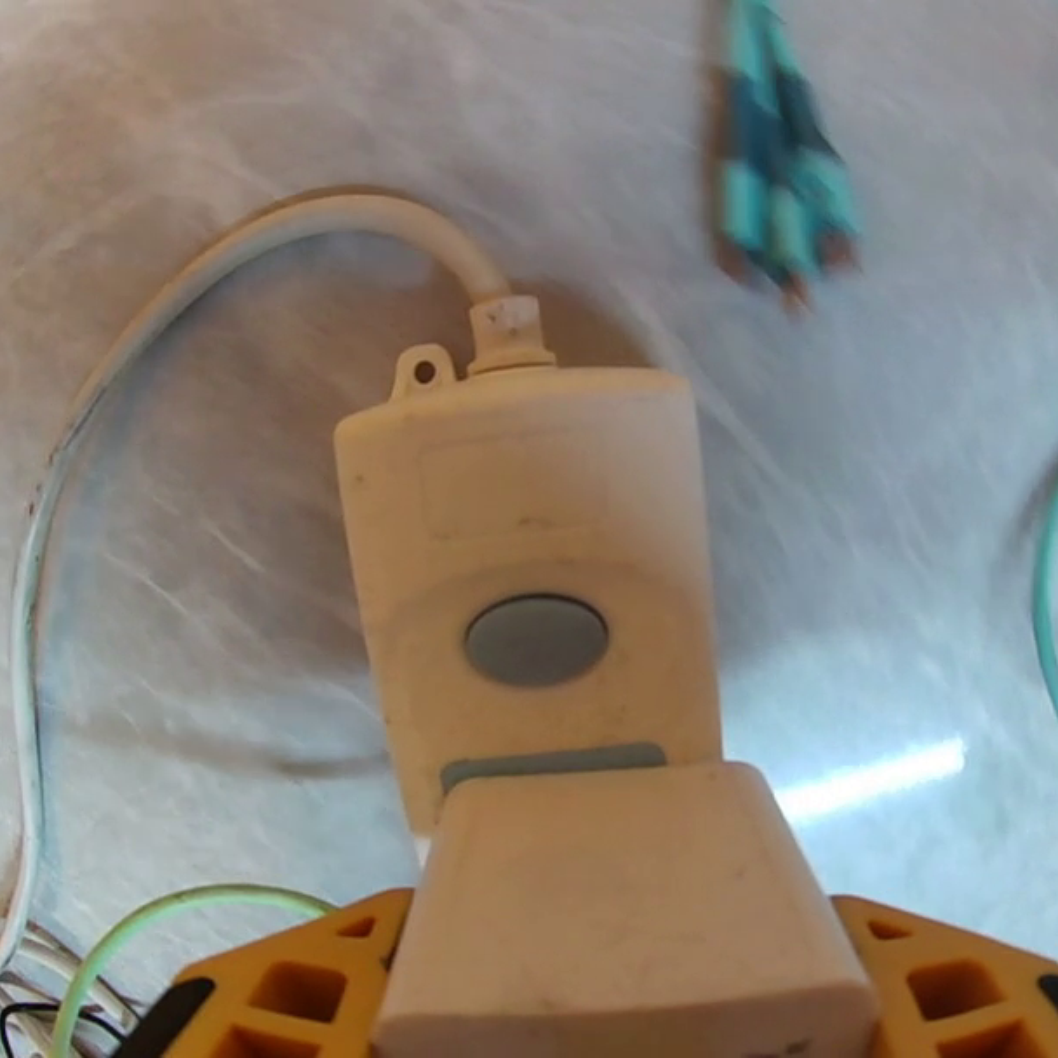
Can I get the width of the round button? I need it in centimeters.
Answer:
Just about 1.3 centimeters.
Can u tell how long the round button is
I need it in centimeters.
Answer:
Around 1.9 centimeters, longest side.
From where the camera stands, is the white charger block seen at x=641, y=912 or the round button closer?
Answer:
Should be the white charger block.
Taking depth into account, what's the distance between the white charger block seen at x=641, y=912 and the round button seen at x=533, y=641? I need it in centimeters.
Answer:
My estimate is 4.2 centimeters.
